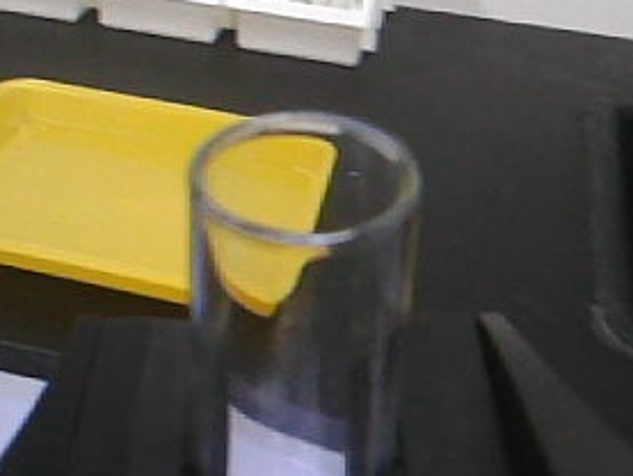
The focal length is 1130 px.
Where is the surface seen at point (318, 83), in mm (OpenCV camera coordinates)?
(3, -158, 1153)

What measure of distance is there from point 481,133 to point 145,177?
0.333 m

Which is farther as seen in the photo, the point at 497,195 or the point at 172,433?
the point at 497,195

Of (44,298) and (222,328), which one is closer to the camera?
(222,328)

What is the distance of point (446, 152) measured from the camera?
3.434 feet

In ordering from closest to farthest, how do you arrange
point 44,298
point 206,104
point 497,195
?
point 44,298 → point 497,195 → point 206,104

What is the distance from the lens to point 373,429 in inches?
4.02

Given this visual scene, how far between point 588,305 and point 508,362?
76.9 centimetres

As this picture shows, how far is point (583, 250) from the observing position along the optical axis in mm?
919

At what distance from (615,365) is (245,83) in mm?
500

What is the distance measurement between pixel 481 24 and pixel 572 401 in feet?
4.190

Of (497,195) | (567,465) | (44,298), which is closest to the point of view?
(567,465)

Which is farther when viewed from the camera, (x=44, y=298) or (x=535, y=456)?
(x=44, y=298)

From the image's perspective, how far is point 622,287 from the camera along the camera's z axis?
88.0 centimetres

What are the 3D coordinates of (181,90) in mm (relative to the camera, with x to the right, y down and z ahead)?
(-133, -145, 1109)

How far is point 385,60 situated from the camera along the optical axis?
122.0cm

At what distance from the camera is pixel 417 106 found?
1.124m

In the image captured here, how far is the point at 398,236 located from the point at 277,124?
0.017 meters

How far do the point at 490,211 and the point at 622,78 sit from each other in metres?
0.361

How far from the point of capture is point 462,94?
1.160m

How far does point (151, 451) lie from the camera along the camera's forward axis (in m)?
0.098

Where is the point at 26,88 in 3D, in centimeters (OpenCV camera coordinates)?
(-26.5, -13.6, 101.8)

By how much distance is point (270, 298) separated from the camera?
100 mm
